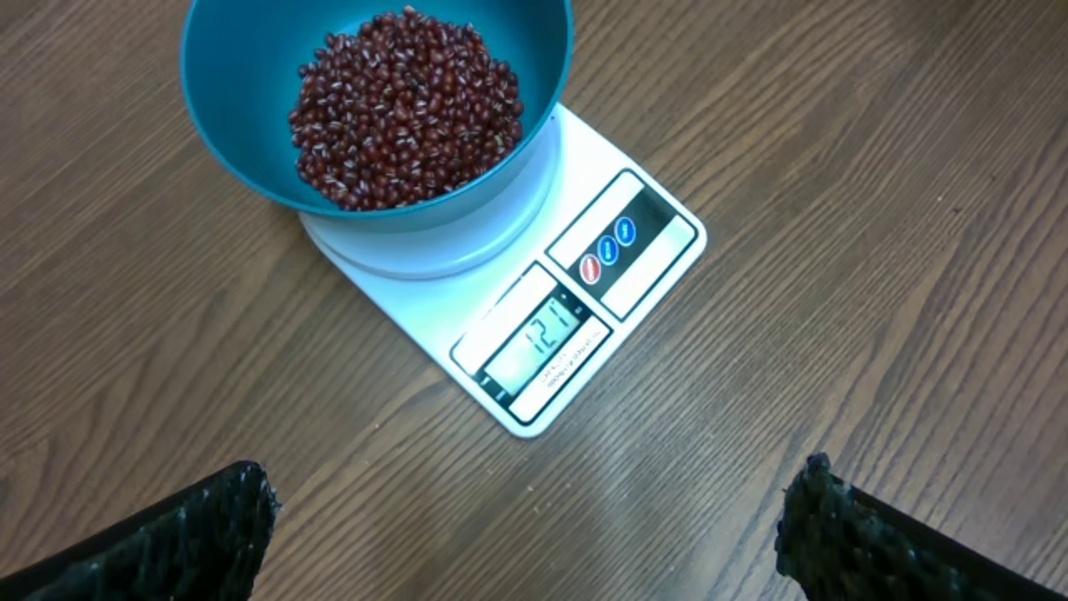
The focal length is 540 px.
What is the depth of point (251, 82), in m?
0.261
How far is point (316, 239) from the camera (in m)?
0.285
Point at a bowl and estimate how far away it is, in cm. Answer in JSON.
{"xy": [251, 39], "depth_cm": 25.9}
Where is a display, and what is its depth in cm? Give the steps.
Pixel: (551, 326)
Edges: (498, 383), (565, 309)
Span in pixels = √((565 − 498)² + (383 − 309)²) = 100 px
Real span ≈ 5.1 cm
Distance from the camera = focal length × real span ÷ span in pixels = 540 × 5.1 ÷ 100 = 27.5 cm
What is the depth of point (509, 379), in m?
0.274
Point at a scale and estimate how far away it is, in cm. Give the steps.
Pixel: (521, 289)
Edges: (409, 336), (600, 137)
Span in pixels = √((600 − 409)² + (336 − 137)²) = 276 px
Real span ≈ 14.9 cm
Distance from the camera = focal length × real span ÷ span in pixels = 540 × 14.9 ÷ 276 = 29.2 cm
